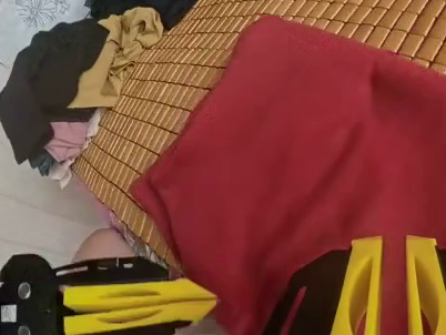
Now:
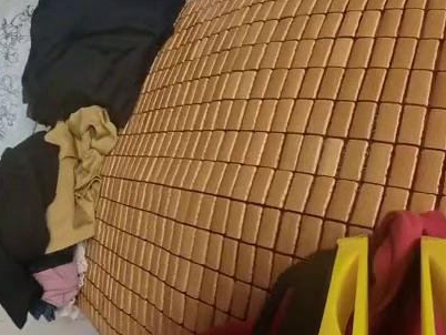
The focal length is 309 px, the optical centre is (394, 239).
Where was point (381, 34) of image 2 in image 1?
out of view
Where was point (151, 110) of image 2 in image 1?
[199, 18]
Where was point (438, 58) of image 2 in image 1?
[424, 9]
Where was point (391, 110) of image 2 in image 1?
[381, 33]
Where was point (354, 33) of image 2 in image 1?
out of view
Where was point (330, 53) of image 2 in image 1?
out of view
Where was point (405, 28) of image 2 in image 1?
out of view
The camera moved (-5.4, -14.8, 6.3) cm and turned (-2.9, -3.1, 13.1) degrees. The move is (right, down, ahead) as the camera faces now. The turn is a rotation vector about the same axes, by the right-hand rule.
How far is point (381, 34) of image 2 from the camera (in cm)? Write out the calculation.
In image 1: out of view, so can't triangulate
Depth ≈ 27.4 cm
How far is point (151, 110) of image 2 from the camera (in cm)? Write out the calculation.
In image 1: (199, 18)
Lens distortion: too large to triangulate
Depth ≈ 37.8 cm
